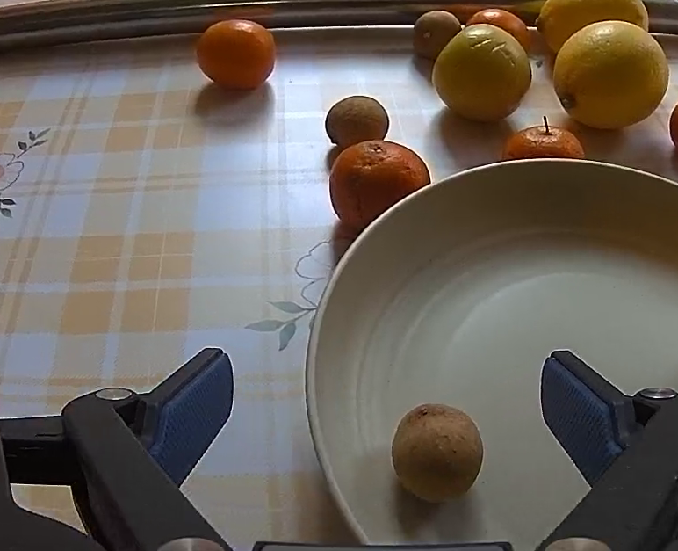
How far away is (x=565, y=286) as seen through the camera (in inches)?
9.43

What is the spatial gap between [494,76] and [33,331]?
224 millimetres

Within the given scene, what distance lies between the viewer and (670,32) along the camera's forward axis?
1.256 feet

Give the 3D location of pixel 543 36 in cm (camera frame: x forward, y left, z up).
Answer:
(34.2, -11.5, 13.4)

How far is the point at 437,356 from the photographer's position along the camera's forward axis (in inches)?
8.58

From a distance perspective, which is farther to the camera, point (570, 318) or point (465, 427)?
point (570, 318)

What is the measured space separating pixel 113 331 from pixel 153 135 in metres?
0.115

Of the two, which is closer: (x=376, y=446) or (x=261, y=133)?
(x=376, y=446)

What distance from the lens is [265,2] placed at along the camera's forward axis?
1.159 ft

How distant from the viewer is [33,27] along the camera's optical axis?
342 millimetres

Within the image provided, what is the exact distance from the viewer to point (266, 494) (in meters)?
0.190

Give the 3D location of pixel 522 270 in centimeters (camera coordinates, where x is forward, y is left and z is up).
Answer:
(24.3, -6.9, 0.1)

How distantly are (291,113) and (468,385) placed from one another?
6.61 inches

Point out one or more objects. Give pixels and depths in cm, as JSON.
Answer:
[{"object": "cream plate", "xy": [573, 192], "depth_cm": 25.0}, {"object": "small brown fruit", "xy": [436, 452], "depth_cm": 16.9}, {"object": "long metal pole", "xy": [133, 25], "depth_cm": 35.0}]

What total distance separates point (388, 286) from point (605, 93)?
0.494 feet

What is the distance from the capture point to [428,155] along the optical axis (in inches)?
11.68

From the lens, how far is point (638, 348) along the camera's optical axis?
0.220 meters

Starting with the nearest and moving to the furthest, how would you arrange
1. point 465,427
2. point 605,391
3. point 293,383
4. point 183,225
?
point 605,391
point 465,427
point 293,383
point 183,225
